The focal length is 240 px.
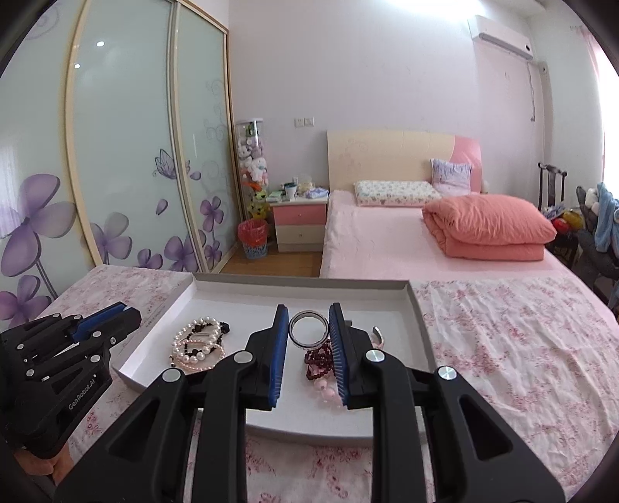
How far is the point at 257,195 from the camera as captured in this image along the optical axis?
6.702ft

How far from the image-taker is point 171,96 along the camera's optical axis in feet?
3.600

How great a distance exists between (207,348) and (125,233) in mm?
1088

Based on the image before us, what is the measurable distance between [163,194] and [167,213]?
120mm

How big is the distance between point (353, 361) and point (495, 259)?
1198mm

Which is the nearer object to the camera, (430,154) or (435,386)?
(435,386)

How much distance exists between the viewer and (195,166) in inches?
59.22

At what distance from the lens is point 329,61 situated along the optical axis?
1.626 metres

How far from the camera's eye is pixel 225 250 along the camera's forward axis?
6.574ft

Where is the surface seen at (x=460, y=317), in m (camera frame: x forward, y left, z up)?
(0.264, -0.201, -0.088)

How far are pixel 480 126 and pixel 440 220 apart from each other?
152.2cm

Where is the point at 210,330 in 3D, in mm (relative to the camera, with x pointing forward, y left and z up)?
(274, 125, -101)

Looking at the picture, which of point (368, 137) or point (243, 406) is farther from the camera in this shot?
point (368, 137)

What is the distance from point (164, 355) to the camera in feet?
0.774

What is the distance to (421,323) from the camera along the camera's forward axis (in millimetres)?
232

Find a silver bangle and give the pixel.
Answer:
[308,330]

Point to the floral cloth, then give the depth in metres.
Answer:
(503, 341), 0.210 metres

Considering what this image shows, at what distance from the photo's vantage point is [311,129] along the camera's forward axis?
1936mm

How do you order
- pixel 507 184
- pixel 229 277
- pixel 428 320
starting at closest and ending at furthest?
1. pixel 428 320
2. pixel 229 277
3. pixel 507 184
